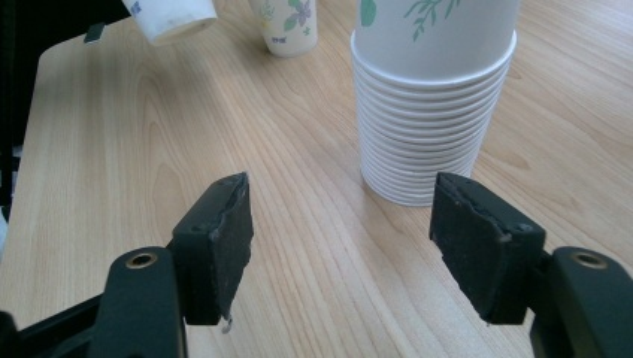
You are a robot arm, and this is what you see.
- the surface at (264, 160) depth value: 10 inches.
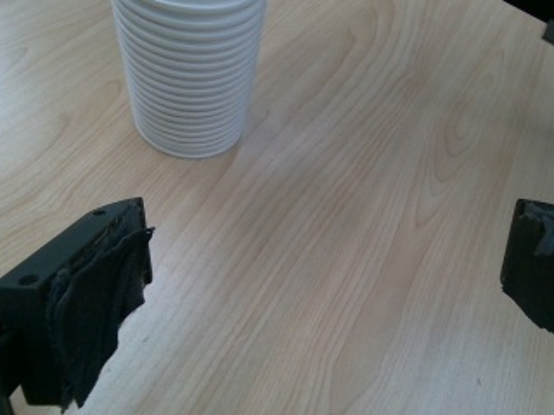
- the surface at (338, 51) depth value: 13 inches.
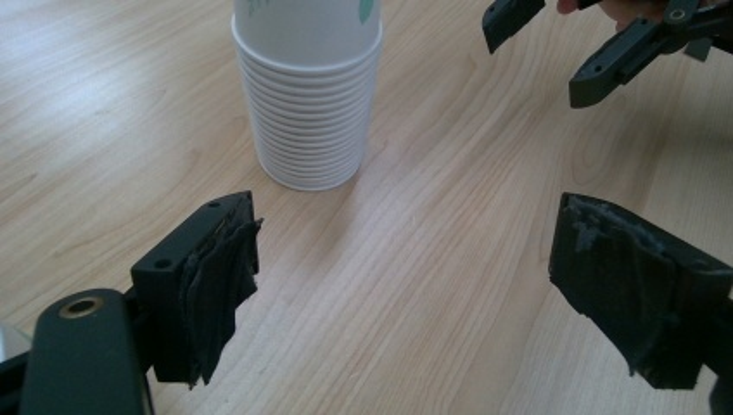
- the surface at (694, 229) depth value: 10 inches.
